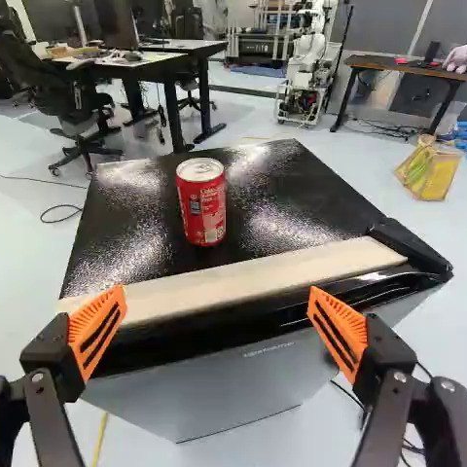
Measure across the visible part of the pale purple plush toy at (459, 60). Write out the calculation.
Real size ≈ 21.0 cm
Opposite edges: (459, 47), (459, 72)
Size in pixels = 72 − 47 = 25 px
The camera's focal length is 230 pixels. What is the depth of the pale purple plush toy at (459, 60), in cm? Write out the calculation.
Distance from the camera = focal length × real size ÷ size in pixels = 230 × 21.0 ÷ 25 = 193.2 cm
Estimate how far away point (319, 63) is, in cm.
245.8
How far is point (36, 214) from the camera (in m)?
1.661
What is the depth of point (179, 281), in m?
0.290
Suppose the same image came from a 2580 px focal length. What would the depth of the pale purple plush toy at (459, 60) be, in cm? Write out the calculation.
Distance from the camera = focal length × real size ÷ size in pixels = 2580 × 21.0 ÷ 25 = 2167.2 cm
